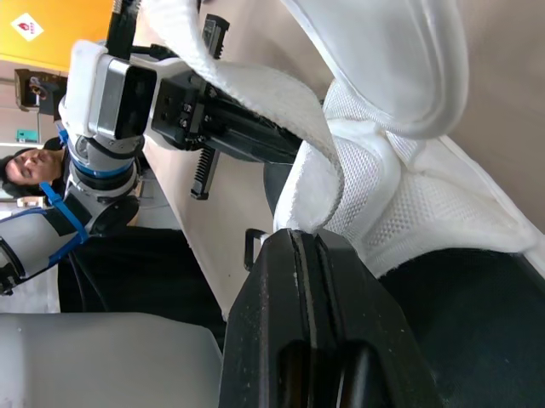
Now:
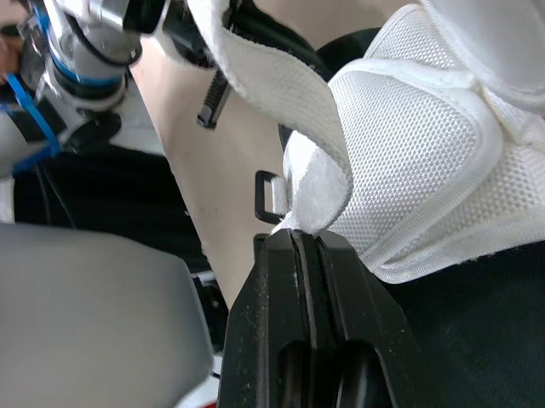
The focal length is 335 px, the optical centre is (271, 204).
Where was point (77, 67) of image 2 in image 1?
[93, 164]
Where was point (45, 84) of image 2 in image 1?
[70, 183]
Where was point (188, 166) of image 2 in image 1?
[200, 235]
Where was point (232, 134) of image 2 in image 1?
[232, 200]
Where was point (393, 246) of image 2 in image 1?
hidden
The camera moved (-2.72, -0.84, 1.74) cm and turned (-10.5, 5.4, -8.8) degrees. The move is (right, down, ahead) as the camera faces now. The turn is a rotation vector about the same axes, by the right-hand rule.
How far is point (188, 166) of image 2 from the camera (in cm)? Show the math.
In image 1: (200, 235)
Lens distortion: small
With the camera's turn undone = (200, 235) rotated by (10.5, -5.4, 8.8) degrees = (167, 160)
Parallax in x = 167 - 188 = -21 px
Pixels from centre = 167 - 271 = -104 px
Depth = (focal length · move right - pixels from centre · move ahead) / parallax = (335 · (-2.72) - (-104) · 1.74) / (-21) = (-911.2 - (-180.96)) / (-21) = -730.24 / (-21) = 34.8 cm
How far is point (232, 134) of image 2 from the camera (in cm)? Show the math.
In image 1: (232, 200)
Lens distortion: small
With the camera's turn undone = (232, 200) rotated by (10.5, -5.4, 8.8) degrees = (204, 129)
Parallax in x = 204 - 232 = -28 px
Pixels from centre = 204 - 271 = -67 px
Depth = (focal length · move right - pixels from centre · move ahead) / parallax = (335 · (-2.72) - (-67) · 1.74) / (-28) = (-911.2 - (-116.58)) / (-28) = -794.62 / (-28) = 28.4 cm
